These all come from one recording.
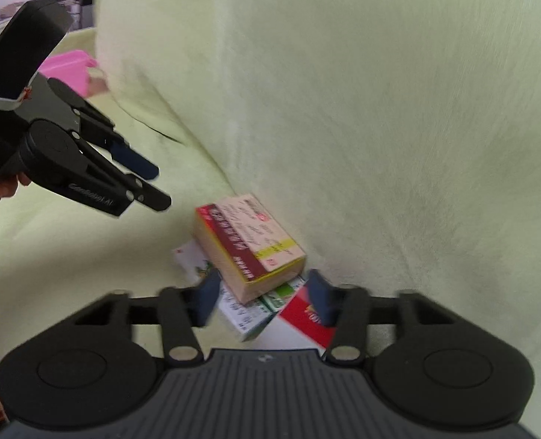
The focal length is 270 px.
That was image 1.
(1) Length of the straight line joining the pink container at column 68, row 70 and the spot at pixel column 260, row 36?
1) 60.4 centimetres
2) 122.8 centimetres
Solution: 1)
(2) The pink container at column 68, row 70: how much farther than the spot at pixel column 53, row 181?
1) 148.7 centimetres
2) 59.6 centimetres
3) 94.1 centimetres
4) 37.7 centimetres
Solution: 4)
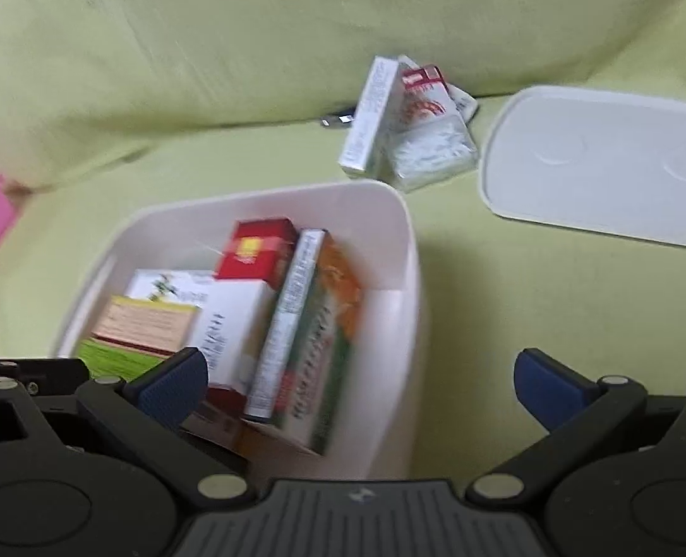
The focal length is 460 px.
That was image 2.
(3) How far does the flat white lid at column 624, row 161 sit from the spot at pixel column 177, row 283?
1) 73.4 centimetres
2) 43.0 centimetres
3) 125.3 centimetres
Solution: 2)
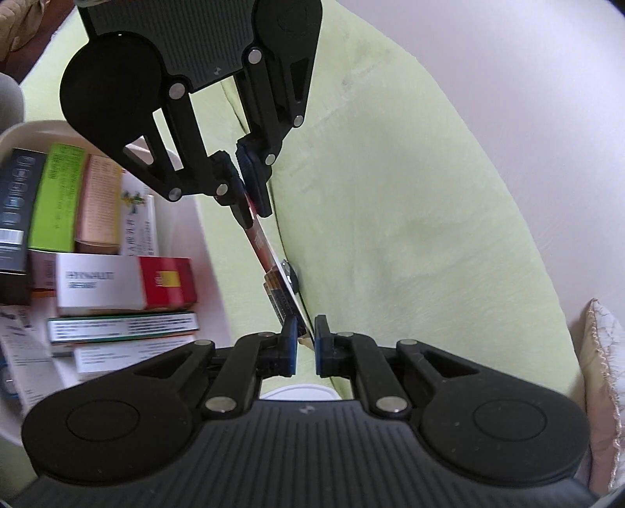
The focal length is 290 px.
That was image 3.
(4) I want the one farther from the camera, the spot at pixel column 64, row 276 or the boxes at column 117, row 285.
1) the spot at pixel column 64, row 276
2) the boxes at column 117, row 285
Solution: 2)
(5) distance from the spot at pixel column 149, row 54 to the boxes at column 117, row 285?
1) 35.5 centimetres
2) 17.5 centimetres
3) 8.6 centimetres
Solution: 2)
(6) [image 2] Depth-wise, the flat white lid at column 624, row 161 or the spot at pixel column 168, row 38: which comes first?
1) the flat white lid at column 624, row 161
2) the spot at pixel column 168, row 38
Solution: 1)
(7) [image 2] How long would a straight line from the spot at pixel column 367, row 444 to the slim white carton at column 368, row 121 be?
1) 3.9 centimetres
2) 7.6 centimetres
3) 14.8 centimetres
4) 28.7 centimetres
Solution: 4)
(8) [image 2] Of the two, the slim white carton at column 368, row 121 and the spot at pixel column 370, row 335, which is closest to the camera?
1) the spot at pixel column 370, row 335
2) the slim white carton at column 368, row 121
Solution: 1)
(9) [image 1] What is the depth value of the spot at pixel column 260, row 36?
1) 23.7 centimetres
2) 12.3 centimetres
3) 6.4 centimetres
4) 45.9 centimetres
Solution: 1)
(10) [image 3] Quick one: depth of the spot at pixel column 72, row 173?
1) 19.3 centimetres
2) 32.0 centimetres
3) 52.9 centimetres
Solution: 1)
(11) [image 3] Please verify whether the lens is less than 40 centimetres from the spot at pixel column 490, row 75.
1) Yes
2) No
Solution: 2)
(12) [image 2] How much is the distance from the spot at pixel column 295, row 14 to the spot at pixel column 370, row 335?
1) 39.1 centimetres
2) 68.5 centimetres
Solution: 1)
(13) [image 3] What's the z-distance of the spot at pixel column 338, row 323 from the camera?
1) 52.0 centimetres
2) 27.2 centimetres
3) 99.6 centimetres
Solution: 1)
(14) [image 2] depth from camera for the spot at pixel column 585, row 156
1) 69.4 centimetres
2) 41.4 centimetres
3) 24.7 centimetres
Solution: 2)
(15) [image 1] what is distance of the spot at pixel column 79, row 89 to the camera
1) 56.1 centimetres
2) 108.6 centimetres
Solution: 1)
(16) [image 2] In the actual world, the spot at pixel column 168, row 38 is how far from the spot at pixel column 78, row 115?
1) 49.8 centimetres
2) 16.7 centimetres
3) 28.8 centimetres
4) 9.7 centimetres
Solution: 3)
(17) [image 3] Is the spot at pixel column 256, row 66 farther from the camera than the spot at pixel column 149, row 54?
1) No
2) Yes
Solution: 2)
